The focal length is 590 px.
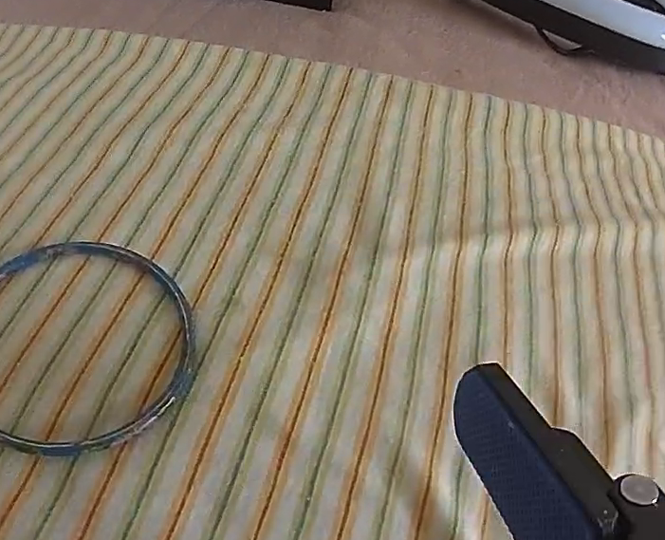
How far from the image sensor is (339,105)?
0.772 ft

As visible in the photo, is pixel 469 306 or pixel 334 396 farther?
pixel 469 306

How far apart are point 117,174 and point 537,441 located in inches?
6.39

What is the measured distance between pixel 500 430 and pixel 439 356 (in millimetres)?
70

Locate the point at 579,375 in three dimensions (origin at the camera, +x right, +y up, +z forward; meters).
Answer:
(0.077, -0.034, 0.169)

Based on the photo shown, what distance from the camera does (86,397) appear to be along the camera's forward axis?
0.139 m

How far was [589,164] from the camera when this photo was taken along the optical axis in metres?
0.238

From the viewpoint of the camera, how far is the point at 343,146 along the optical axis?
0.218 m

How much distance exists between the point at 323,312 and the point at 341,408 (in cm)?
3.1

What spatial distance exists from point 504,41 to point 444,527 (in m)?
0.270

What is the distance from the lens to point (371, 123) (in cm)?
23.1

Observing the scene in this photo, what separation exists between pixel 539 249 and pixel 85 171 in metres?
0.163

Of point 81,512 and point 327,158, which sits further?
point 327,158

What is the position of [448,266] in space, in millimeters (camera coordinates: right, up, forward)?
(38, 1, 188)

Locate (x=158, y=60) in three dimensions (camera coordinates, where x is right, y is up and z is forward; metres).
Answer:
(-0.075, 0.093, 0.238)

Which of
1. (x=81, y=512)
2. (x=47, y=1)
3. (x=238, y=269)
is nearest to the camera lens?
(x=81, y=512)

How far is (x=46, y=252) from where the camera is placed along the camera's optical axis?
0.163 metres

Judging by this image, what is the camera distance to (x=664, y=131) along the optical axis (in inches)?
10.99

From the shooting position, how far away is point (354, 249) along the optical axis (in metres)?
0.186

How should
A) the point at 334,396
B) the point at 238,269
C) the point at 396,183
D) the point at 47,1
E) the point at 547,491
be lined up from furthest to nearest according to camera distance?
the point at 47,1 → the point at 396,183 → the point at 238,269 → the point at 334,396 → the point at 547,491

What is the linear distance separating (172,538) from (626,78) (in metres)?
0.336

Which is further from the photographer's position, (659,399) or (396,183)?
(396,183)

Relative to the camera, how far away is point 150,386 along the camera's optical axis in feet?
0.473
